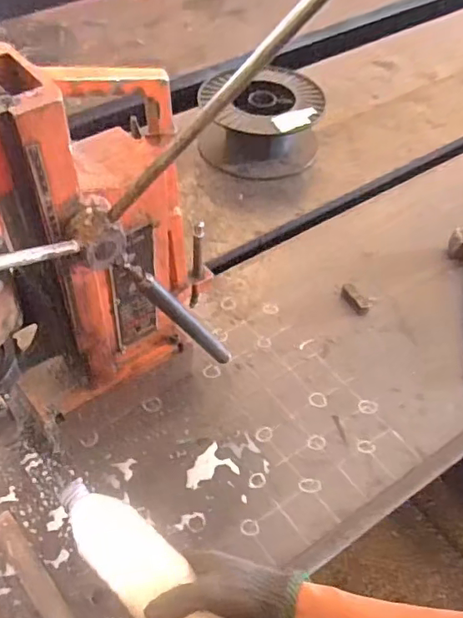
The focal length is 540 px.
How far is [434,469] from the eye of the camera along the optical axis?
3.995 ft

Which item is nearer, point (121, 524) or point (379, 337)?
point (121, 524)

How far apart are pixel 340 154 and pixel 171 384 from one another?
2.308ft

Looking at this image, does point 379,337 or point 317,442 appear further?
point 379,337

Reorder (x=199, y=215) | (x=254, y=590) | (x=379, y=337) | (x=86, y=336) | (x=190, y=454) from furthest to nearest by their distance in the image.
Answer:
1. (x=199, y=215)
2. (x=379, y=337)
3. (x=190, y=454)
4. (x=86, y=336)
5. (x=254, y=590)

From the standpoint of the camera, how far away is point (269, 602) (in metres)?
0.448

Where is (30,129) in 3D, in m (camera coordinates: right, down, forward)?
(-0.161, -0.136, 0.447)

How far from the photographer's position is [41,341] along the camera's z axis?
0.625 metres

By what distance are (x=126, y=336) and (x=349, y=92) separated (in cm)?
106.4

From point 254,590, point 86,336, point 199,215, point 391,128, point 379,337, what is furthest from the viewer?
point 391,128

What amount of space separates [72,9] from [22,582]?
60.36 inches

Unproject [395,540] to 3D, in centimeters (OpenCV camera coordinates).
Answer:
(43.3, 62.0, 135.6)

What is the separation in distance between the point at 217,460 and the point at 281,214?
0.556m

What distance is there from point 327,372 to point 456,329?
0.796 feet

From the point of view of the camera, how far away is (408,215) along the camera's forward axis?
1.129 m

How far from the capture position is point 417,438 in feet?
2.601

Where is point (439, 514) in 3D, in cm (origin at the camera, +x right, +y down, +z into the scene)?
(58.5, 59.1, 146.9)

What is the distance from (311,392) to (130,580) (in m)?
0.433

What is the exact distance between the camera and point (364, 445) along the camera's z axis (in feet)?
2.563

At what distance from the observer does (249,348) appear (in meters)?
0.881

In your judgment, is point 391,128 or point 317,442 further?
point 391,128

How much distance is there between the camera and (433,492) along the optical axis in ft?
4.901

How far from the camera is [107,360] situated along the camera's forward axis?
2.305ft
